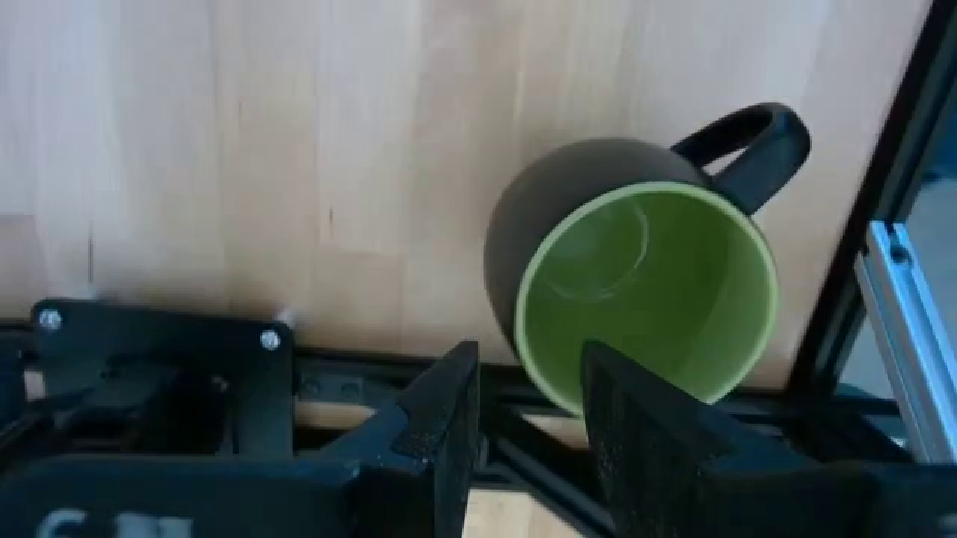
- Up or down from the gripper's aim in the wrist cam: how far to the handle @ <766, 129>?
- 46 millimetres up
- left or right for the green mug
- Right
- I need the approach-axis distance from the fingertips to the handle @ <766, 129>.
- 72 millimetres
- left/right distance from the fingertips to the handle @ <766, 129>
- 85 millimetres to the right
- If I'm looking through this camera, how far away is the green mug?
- 239 millimetres
